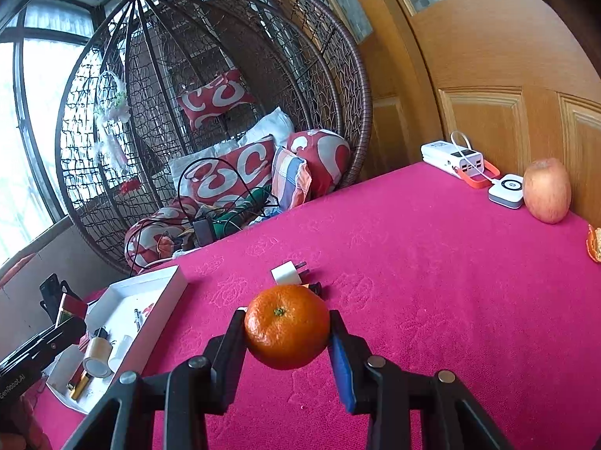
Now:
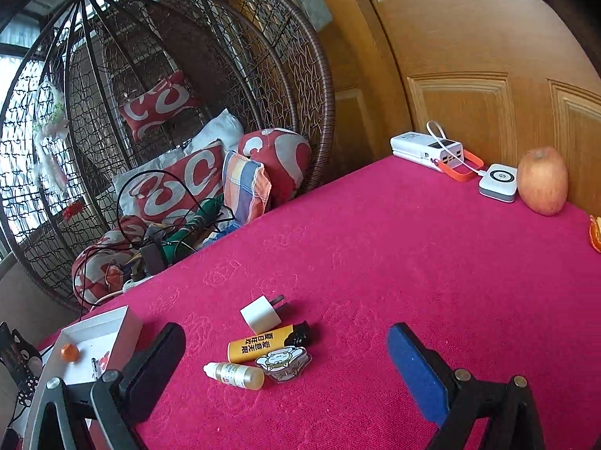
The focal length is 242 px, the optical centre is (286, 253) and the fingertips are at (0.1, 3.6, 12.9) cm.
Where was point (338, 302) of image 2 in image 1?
[347, 272]
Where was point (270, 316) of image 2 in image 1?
[293, 276]
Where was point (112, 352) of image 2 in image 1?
[156, 304]
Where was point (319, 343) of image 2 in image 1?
[326, 299]
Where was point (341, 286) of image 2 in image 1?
[353, 262]
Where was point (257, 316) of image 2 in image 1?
[283, 275]
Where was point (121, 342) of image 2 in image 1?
[166, 297]
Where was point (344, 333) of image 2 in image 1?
[347, 294]
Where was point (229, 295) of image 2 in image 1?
[265, 262]
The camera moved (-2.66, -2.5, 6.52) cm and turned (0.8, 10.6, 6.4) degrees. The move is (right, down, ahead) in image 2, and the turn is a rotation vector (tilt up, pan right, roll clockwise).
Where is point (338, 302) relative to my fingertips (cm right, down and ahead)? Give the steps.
In image 1: (347, 272)
Lens distortion: small
Corrected for the turn = (347, 272) rotated by (-0.8, -10.6, -6.4) degrees = (303, 271)
Parallax in x = 303 - 338 = -35 px
Pixels from centre = 303 - 286 = 17 px
Depth = (focal length * move right - pixels from centre * move ahead) / parallax = (242 * (-2.66) - 17 * 6.52) / (-35) = (-643.72 - 110.84) / (-35) = -754.56 / (-35) = 21.6 cm
Right of the camera: about 4.8 cm
Down from the camera: about 4.5 cm
From the fingertips = (right, down, depth) - fingertips = (4.8, 4.5, 21.6) - (0.1, 3.6, 12.9) = (4.7, 0.9, 8.7) cm
Is that point where the fingertips would close? no
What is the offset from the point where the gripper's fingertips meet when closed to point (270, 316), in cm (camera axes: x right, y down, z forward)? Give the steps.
In image 1: (293, 276)
Lens distortion: small
Corrected for the turn = (293, 276) rotated by (-0.8, -10.6, -6.4) degrees = (251, 281)
Parallax in y = 281 - 316 = -35 px
Pixels from centre = 281 - 253 = 28 px
Depth = (focal length * move down - pixels from centre * move ahead) / parallax = (242 * (-2.5) - 28 * 6.52) / (-35) = (-605 - 182.56) / (-35) = -787.56 / (-35) = 22.5 cm
Right of the camera: about -1.5 cm
Down from the camera: about 6.1 cm
From the fingertips = (right, down, depth) - fingertips = (-1.5, 6.1, 22.5) - (0.1, 3.6, 12.9) = (-1.6, 2.5, 9.6) cm
Is that point where the fingertips would close? no
